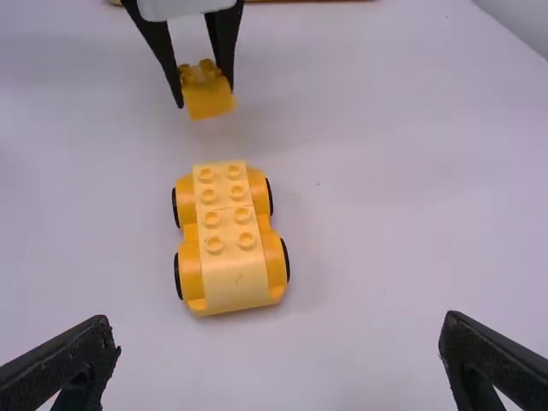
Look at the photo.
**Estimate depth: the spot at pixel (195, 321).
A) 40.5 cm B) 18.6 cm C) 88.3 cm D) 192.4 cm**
B

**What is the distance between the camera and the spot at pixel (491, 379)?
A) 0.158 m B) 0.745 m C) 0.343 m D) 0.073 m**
D

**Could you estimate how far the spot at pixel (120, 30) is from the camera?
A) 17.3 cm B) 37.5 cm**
B

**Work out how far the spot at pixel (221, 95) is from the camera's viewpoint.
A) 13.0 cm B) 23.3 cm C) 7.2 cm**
B

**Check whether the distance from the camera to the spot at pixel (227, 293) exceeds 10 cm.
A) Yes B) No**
A

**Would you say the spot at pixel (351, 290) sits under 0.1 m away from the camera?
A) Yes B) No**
B

